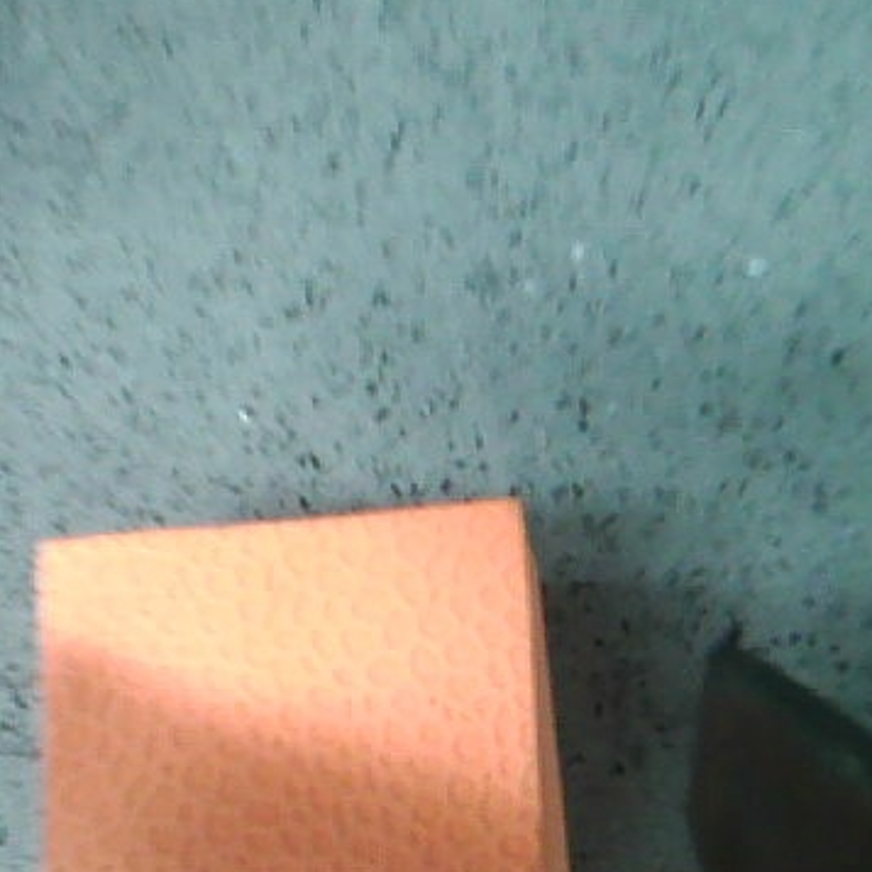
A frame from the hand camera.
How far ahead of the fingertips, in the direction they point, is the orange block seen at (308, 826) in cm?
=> 0.8 centimeters.
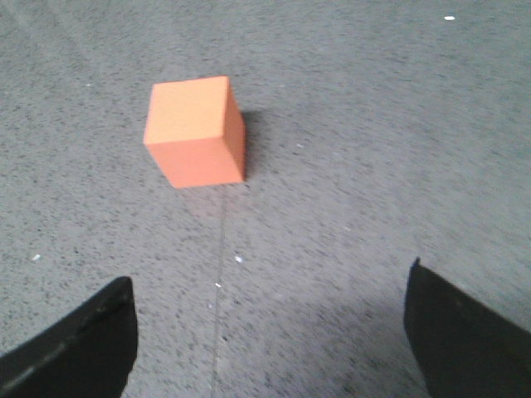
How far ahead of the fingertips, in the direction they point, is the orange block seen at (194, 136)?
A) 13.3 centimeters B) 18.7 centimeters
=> B) 18.7 centimeters
